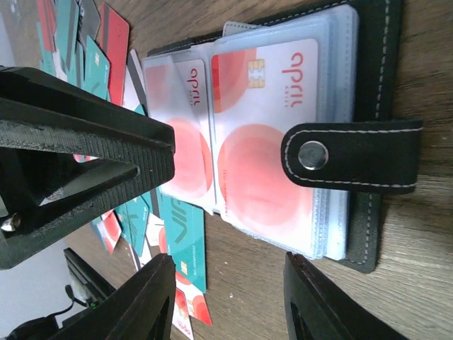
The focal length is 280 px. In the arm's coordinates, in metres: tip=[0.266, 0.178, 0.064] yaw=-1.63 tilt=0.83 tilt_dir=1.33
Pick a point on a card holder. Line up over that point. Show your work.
Card holder: at (379, 26)
Going straight down, the gripper lands at: (293, 231)
Error right in the picture ~ 0.020 m
Error up in the picture ~ 0.079 m
Picture right, in the arm's axes = (cos(yaw), sin(yaw)) = (cos(-1.63), sin(-1.63)) = (-0.059, -0.998)
Picture up, in the arm's axes = (-sin(yaw), cos(yaw)) = (0.998, -0.059)
Move = error right * picture right + error up * picture up = 0.020 * (-0.059, -0.998) + 0.079 * (0.998, -0.059) = (0.078, -0.025) m
Target = tip + move = (0.266, 0.178) + (0.078, -0.025) = (0.344, 0.153) m
Length of the move = sqrt(0.078**2 + (-0.025)**2) = 0.082 m
Lined up before moving (within 0.02 m)? 0.082 >= 0.02, so no
